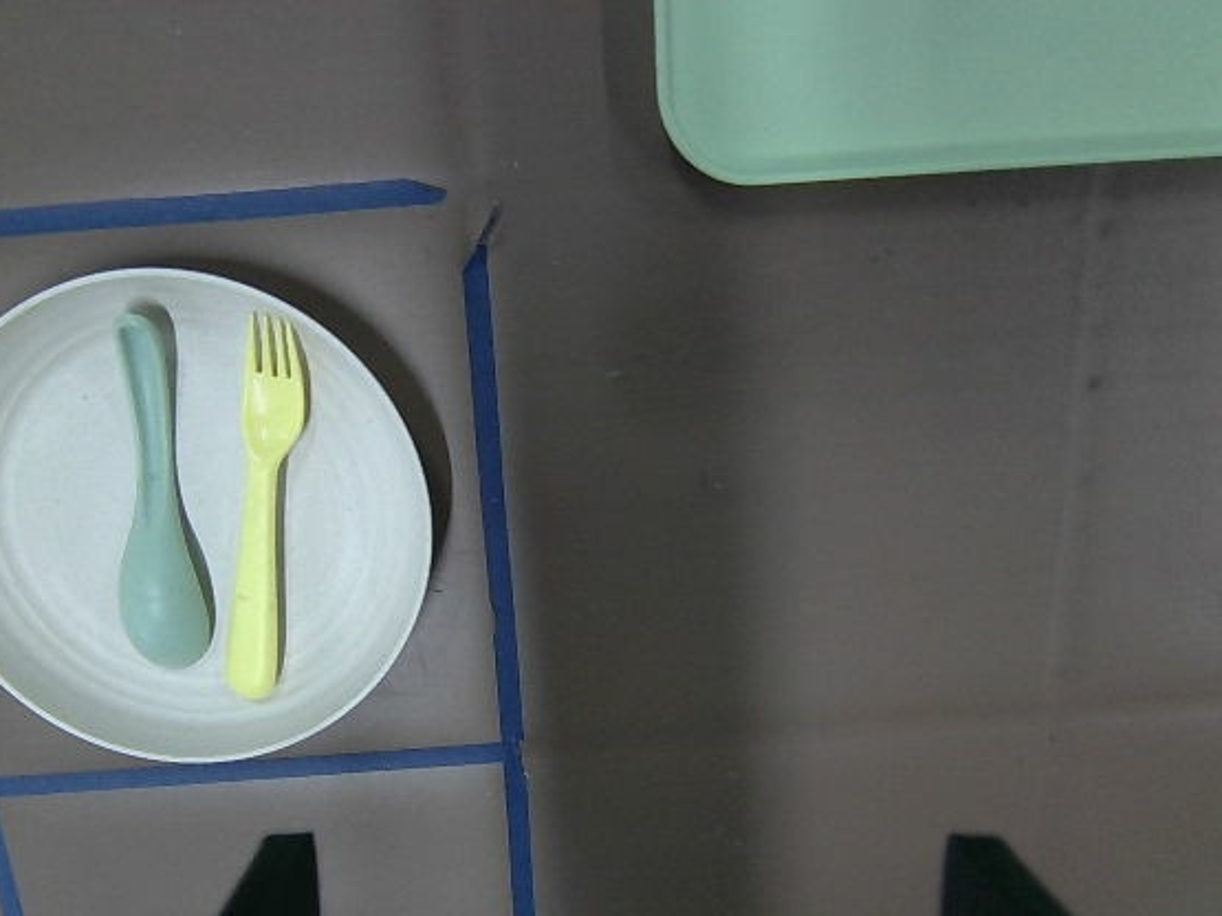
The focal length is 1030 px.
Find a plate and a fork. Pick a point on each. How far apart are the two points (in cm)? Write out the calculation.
Plate: pixel (25, 456), depth ≈ 41.5 cm
Fork: pixel (276, 373), depth ≈ 39.7 cm
Gap in the image plane ≈ 11.0 cm
Depth gap = 41.5 − 39.7 = 1.8 cm
Straight-line distance = √(gap in the image plane² + depth gap²) = √(11.0² + 1.8²) = 11.1 cm
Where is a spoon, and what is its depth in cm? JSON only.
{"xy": [168, 617], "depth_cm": 42.7}
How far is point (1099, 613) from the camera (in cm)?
44.6
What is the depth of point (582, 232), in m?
0.395
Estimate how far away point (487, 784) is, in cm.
46.6
